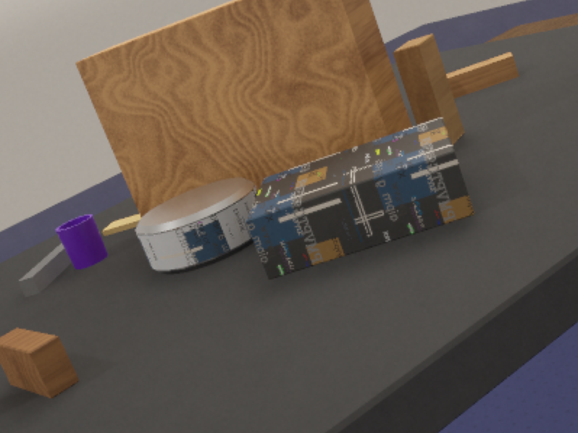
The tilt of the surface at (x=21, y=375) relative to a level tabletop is 90 deg.
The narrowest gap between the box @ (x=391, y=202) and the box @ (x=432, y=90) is 6.8 centimetres.
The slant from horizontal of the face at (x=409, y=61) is 90 deg.
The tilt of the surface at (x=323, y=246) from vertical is 0 deg.
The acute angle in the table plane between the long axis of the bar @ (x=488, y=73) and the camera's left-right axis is 6 deg.
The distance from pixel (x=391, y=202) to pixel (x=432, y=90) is 16.5 centimetres.
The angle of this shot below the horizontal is 14 deg.
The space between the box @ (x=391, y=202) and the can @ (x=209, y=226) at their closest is 1.2 centimetres.
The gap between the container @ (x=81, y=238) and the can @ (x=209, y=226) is 7.9 centimetres.
